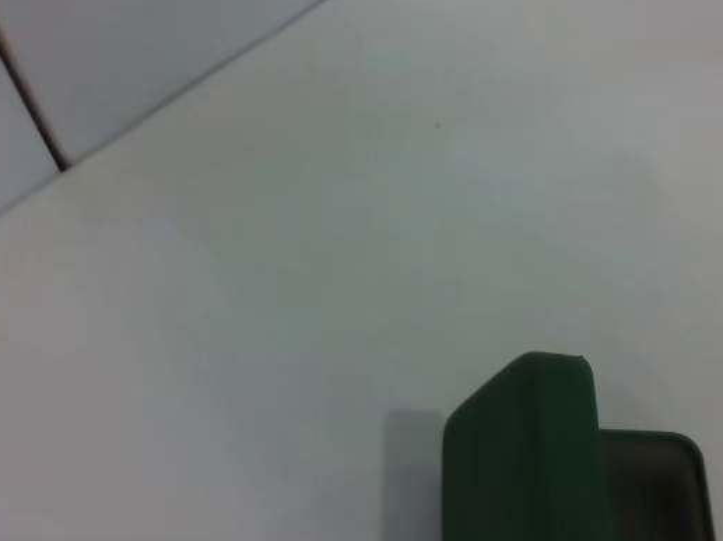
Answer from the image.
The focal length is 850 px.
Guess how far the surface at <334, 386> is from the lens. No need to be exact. 28 cm
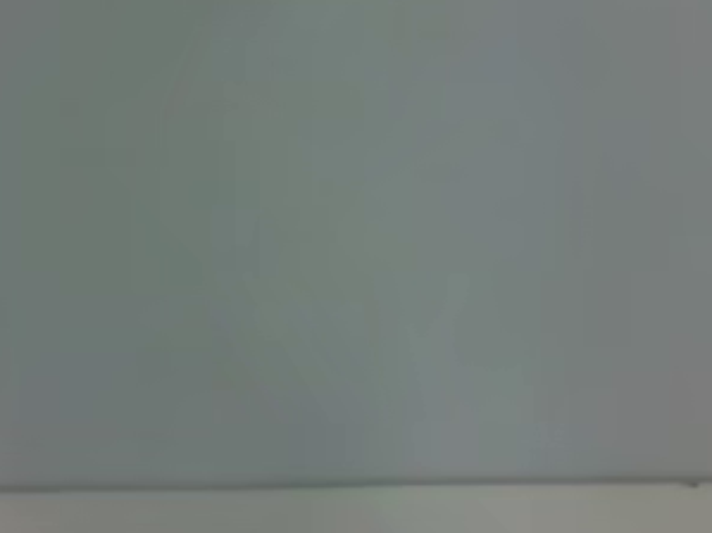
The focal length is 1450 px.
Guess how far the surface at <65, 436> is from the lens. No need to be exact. 33 cm
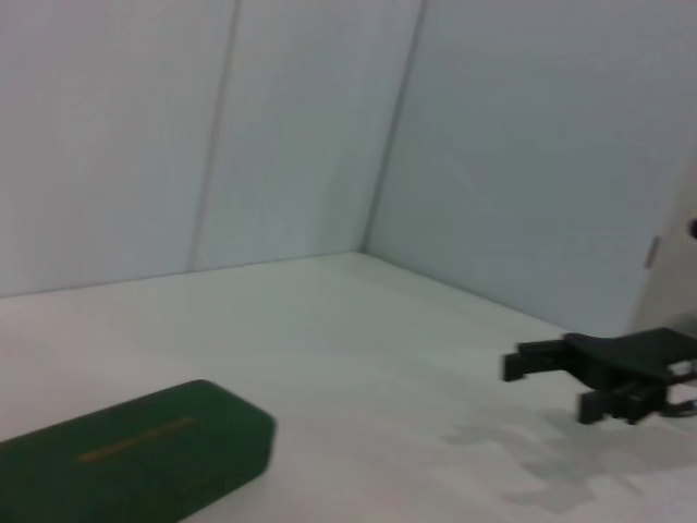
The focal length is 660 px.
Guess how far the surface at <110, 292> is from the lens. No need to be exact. 59 cm
